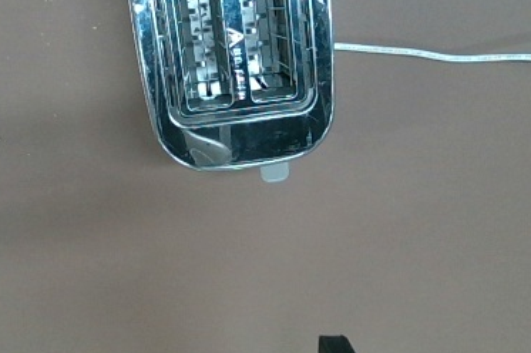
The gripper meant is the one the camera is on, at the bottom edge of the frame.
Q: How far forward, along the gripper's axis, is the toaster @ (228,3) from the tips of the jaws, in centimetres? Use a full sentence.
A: The approach-axis offset between the TCP and the toaster @ (228,3) is 28.1 cm.
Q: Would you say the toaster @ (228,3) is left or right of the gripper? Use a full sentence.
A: To line up with the toaster @ (228,3), the gripper must shift right.
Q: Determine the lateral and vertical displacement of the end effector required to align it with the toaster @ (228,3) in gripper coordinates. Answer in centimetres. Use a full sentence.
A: The gripper should go 4.1 cm to the right and 14.0 cm up.
